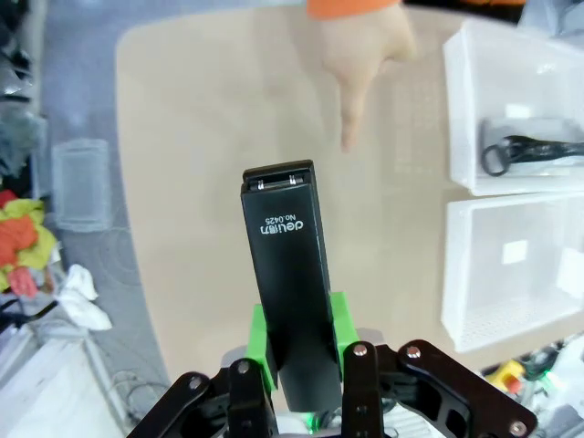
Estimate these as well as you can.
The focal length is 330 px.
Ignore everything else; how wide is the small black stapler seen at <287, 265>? 2.8 centimetres
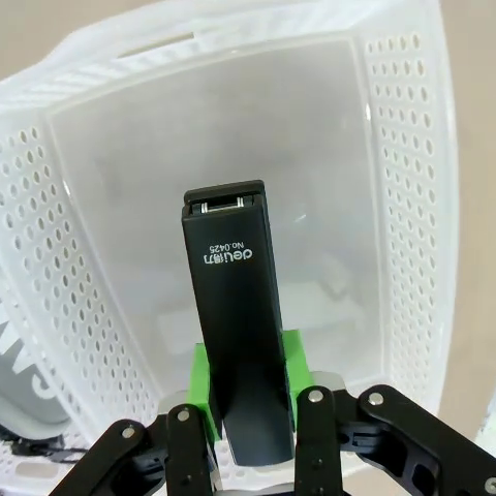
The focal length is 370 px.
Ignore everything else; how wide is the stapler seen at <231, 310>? 2.9 centimetres
